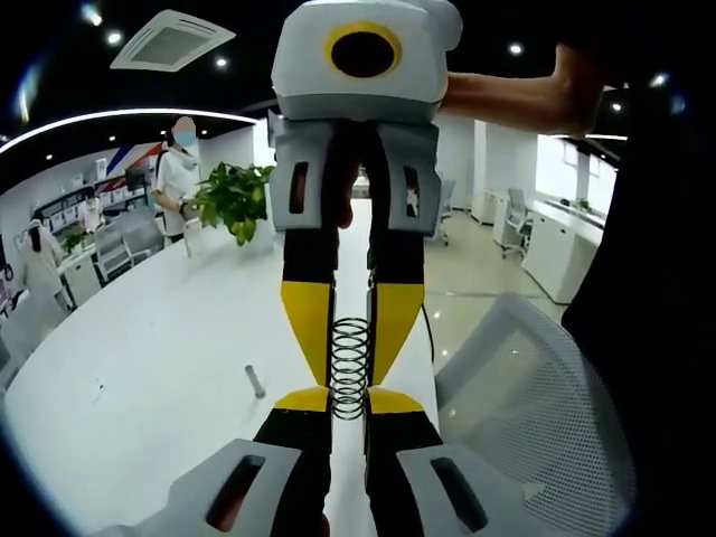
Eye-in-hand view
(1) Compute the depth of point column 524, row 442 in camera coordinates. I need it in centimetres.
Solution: approx. 16.1 centimetres
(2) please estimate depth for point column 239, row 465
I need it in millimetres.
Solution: approx. 44 millimetres
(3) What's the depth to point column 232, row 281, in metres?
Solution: approx. 0.609 metres
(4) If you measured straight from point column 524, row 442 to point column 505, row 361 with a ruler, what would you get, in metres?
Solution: approx. 0.107 metres
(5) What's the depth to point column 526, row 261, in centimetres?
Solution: approx. 223.3 centimetres
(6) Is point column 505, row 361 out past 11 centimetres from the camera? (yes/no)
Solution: yes
